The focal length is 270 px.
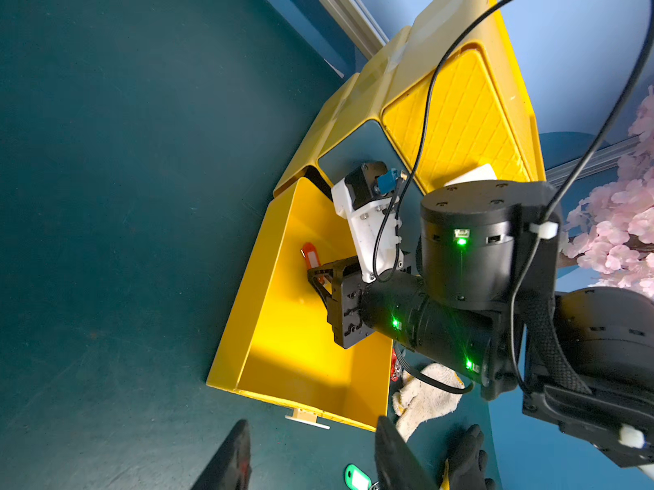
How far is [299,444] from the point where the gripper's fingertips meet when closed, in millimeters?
220

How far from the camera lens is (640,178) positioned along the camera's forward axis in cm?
51.5

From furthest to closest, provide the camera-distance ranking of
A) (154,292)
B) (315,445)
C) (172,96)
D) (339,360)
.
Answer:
(339,360), (315,445), (172,96), (154,292)

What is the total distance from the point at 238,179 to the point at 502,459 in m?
0.788

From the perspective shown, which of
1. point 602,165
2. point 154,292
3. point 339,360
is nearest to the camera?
point 154,292

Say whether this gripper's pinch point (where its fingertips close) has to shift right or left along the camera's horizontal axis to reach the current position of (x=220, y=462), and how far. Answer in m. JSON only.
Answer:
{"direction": "left", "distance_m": 0.023}

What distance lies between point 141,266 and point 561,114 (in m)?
0.781

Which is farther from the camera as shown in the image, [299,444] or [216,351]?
[299,444]

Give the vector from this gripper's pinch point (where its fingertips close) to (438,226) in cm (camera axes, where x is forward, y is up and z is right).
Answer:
(5.3, 6.4, 6.1)

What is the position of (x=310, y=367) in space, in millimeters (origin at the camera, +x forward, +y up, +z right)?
(294, -126, -19)

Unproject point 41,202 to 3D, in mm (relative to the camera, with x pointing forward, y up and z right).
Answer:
(175, 26, -189)

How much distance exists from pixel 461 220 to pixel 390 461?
10.4cm

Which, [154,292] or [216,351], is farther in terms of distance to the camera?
[216,351]

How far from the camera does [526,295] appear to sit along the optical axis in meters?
0.135

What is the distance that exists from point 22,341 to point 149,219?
0.346 ft

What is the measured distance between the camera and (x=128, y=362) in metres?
0.187

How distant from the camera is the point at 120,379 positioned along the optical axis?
0.181 m

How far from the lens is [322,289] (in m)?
0.274

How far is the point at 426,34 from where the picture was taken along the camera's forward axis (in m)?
0.258

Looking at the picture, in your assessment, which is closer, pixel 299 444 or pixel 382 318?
pixel 382 318

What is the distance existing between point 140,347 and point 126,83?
204 mm

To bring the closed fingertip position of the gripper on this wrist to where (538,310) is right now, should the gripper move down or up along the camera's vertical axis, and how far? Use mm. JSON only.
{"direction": "up", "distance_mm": 26}

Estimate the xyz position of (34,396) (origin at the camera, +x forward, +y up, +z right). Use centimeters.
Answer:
(15.1, -8.4, -17.5)

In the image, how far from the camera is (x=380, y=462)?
0.263ft

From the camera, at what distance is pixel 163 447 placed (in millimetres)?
188

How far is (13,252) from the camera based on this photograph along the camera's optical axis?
0.526 ft

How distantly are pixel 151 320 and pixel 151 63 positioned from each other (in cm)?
21.5
